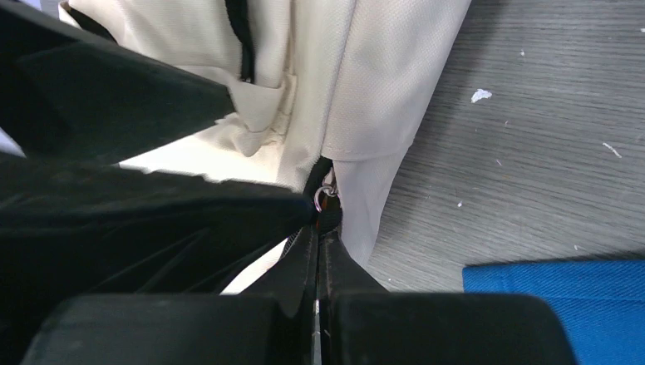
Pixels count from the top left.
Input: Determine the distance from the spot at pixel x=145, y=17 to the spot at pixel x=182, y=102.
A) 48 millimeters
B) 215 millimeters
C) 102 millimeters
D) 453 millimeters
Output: A
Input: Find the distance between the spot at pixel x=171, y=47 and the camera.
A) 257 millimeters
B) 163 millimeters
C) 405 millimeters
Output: B
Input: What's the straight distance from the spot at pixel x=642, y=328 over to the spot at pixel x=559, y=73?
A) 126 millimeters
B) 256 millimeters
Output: A
